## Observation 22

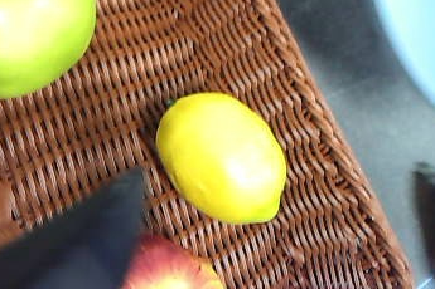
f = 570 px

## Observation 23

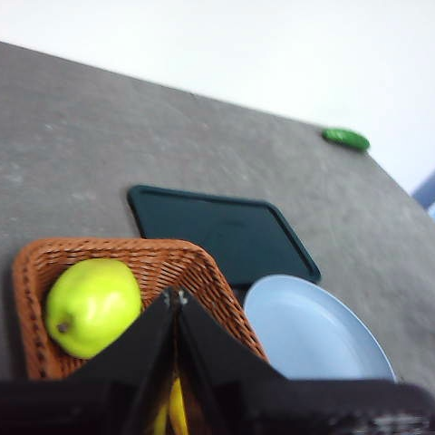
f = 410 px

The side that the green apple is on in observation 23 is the left.
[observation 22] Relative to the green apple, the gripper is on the right.
